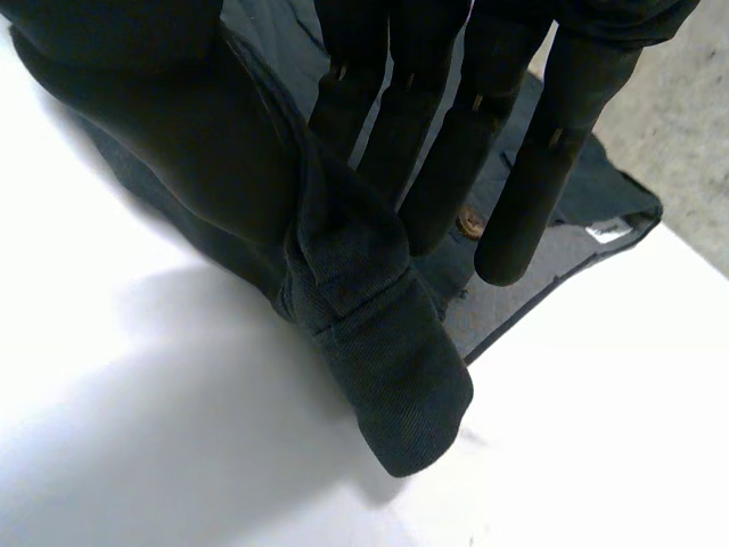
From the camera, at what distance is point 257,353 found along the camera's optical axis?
20.3 cm

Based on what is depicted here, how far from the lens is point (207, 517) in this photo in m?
0.162

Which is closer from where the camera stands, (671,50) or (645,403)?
(645,403)

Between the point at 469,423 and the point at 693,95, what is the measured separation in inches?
19.29

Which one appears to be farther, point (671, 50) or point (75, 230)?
point (671, 50)

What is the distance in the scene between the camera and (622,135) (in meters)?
0.544

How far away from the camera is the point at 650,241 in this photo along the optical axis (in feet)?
1.454

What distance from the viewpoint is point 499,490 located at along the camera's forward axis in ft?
0.702

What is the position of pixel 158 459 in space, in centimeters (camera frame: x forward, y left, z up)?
(16.6, 7.5, -7.1)

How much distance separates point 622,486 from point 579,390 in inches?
2.11

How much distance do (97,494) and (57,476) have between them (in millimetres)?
15

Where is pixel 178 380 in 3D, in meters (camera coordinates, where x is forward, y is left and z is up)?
(0.184, 0.075, -0.045)

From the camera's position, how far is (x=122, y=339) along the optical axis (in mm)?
184

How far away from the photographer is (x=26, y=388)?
0.164 metres

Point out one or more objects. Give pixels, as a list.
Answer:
- garment (387, 376)

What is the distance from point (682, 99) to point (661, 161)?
68mm

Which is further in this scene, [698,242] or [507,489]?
[698,242]

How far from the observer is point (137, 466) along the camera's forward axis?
163mm
